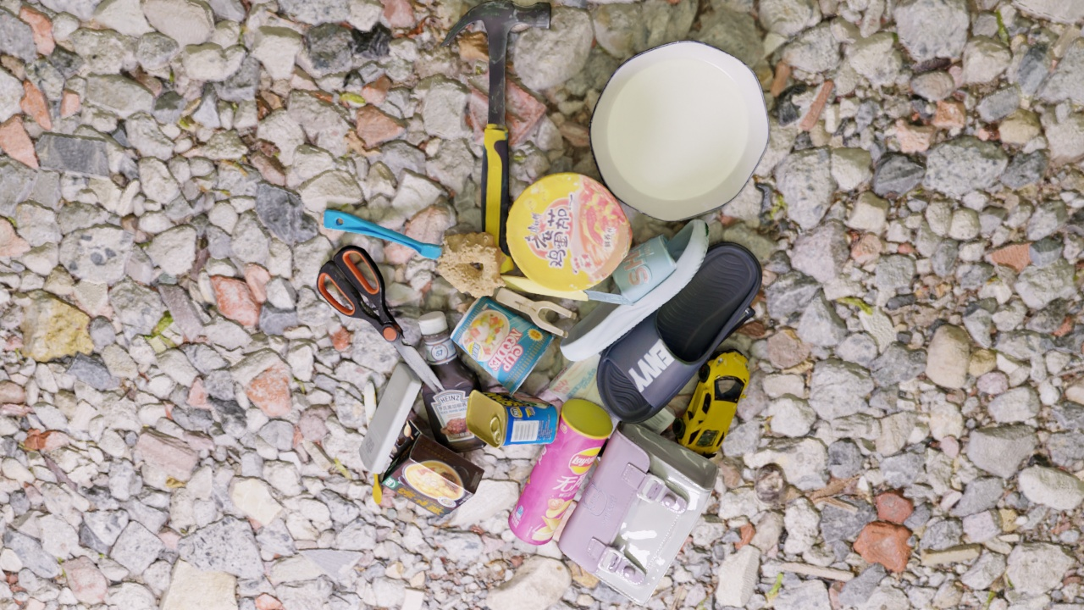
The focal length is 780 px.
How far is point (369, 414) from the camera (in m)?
1.09
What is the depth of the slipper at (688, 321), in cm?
95.5
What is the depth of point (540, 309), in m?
0.96
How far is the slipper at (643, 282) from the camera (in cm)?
95.5
